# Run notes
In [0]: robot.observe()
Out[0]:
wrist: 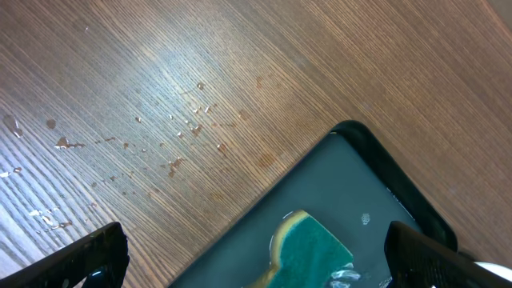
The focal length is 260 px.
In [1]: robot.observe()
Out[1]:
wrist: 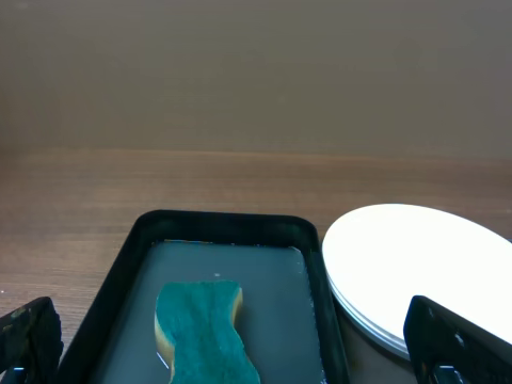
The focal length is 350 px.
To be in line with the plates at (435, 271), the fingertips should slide 195 millimetres to the right.
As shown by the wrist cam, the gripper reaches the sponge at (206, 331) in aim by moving down.
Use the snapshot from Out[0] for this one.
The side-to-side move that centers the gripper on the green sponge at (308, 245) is 50 millimetres to the right.
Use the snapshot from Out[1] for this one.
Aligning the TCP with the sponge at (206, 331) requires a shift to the left.
